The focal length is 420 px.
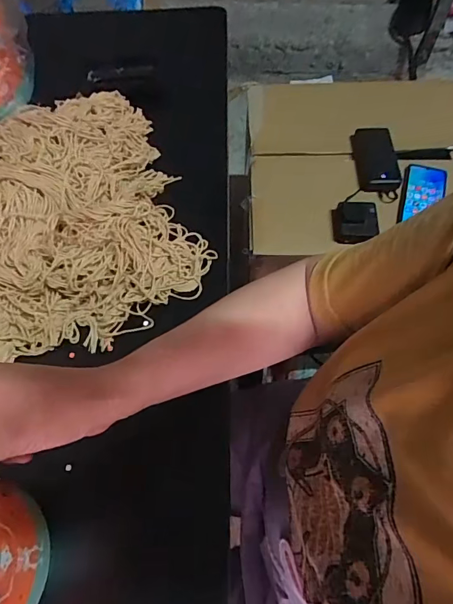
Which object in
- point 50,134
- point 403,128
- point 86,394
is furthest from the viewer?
point 403,128

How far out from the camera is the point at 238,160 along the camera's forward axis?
168.9 centimetres

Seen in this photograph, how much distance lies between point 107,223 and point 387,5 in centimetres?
197.6

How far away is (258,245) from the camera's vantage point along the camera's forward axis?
2.700 ft

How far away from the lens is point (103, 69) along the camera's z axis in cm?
58.2

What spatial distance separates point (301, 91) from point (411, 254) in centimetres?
99.1

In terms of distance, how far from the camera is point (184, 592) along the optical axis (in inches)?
17.72

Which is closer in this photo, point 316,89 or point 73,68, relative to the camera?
point 73,68

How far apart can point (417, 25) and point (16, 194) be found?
210.8cm

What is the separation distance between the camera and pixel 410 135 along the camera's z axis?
131.4 cm

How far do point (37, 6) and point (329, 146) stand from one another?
1055 mm

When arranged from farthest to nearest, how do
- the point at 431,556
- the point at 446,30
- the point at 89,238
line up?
the point at 446,30 > the point at 89,238 > the point at 431,556

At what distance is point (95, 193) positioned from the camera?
471 millimetres

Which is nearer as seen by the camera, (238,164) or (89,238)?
(89,238)

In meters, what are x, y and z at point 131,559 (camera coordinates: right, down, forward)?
(-0.102, 0.276, 0.456)

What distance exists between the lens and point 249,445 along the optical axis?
1.826ft

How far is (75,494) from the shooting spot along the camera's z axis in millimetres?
465

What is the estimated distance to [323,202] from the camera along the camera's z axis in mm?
872

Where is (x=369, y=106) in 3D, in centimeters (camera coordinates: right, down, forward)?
(41.1, -56.4, 122.3)

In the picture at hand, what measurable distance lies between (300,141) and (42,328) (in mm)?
1092

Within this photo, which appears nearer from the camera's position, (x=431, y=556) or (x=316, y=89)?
(x=431, y=556)

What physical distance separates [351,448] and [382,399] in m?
0.04

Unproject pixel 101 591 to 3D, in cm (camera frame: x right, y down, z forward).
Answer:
(-12.5, 29.0, 42.5)
